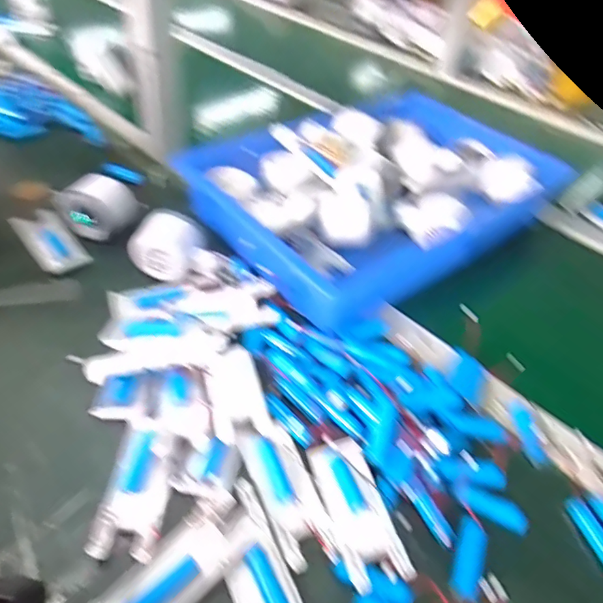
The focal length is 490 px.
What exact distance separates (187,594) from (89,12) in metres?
1.566

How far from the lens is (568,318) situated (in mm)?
783

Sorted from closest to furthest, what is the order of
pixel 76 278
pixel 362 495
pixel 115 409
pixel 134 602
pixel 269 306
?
pixel 134 602
pixel 362 495
pixel 115 409
pixel 269 306
pixel 76 278

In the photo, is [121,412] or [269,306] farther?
[269,306]

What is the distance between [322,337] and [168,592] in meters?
0.238

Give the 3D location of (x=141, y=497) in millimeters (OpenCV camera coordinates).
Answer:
(-118, 144, 358)

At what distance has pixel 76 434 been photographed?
392mm

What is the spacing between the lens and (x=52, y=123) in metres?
0.714

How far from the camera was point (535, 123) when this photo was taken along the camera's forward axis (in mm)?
914

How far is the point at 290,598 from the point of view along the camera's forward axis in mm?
316

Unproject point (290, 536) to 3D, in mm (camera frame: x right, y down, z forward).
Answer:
(-8, 167, 346)

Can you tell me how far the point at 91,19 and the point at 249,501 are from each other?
151.7 cm

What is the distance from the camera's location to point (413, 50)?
1.090 meters

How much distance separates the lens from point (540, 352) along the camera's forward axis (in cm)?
81.7

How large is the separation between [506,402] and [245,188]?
1.158 feet

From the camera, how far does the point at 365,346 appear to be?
1.543 ft

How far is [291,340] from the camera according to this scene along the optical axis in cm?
46.1

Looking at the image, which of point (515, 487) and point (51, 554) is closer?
point (51, 554)

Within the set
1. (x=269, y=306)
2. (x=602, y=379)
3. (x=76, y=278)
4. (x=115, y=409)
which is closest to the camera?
(x=115, y=409)

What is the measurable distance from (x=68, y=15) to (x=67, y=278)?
1.247 m

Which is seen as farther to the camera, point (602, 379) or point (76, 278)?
point (602, 379)

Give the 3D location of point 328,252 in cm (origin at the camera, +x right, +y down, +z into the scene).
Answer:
(3.0, -5.4, 53.7)

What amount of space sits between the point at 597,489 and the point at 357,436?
0.195m
